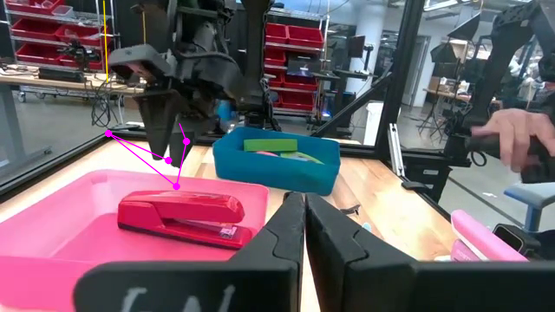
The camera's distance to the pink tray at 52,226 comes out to 32.3 cm.
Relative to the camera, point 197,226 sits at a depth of 37.3 cm.
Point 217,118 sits 39.3 cm from the camera.
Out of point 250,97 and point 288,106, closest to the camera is point 250,97.
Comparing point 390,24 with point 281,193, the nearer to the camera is point 281,193.
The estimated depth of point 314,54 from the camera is 386.3 cm.
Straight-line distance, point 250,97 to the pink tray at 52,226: 47.2 cm.
